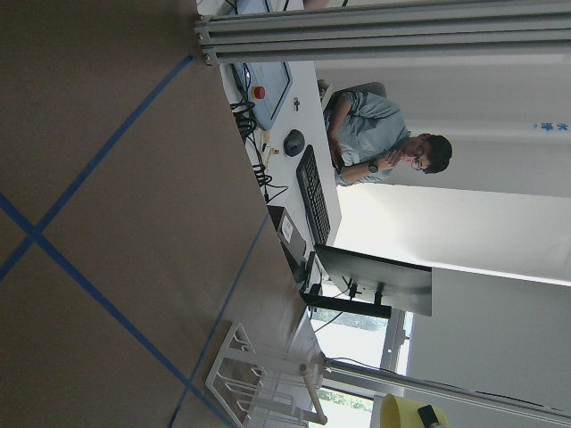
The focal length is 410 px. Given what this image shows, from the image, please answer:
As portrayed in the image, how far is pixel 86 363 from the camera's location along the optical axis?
49.6cm

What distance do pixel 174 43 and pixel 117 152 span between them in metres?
0.190

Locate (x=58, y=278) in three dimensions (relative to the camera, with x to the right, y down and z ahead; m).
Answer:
(-0.247, 0.068, 0.449)

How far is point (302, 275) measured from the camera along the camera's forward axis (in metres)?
1.363

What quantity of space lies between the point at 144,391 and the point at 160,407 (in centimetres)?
5.5

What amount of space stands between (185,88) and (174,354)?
412 mm

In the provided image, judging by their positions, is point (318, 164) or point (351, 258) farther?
point (318, 164)

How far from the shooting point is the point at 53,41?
0.416 metres

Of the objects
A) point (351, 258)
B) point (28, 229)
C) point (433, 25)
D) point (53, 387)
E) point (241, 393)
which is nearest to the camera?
point (28, 229)

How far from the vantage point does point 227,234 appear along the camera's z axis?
0.773 m

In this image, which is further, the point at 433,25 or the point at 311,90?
the point at 311,90

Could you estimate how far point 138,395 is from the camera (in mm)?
586

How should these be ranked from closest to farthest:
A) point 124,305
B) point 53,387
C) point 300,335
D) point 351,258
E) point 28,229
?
1. point 28,229
2. point 53,387
3. point 124,305
4. point 351,258
5. point 300,335

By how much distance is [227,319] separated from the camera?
804 millimetres

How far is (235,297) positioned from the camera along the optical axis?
83.0 cm

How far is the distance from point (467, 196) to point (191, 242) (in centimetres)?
202.4

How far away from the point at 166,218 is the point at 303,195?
846 millimetres

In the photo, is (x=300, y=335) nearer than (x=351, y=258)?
No

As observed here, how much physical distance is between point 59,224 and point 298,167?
3.175ft

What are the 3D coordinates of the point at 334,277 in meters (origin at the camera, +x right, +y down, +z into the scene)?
(0.156, 0.199, 1.343)

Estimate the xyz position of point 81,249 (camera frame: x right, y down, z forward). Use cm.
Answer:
(-23.3, 3.8, 47.4)

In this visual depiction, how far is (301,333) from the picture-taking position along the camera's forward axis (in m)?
1.217

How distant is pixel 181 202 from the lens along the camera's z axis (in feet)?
2.092
